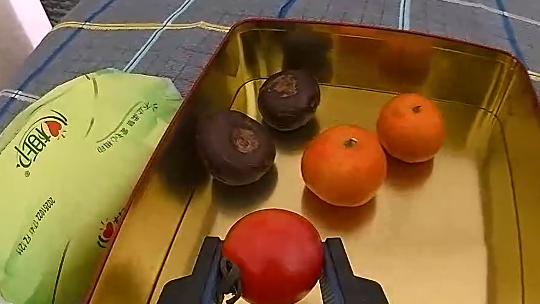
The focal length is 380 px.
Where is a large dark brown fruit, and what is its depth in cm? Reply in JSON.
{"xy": [237, 150], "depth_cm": 18.3}
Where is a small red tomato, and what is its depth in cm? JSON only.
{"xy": [274, 249], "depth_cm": 10.5}
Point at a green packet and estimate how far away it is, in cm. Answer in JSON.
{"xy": [34, 222], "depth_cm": 13.1}
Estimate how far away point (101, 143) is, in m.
0.157
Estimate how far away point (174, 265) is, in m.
0.172
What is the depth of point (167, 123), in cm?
18.1
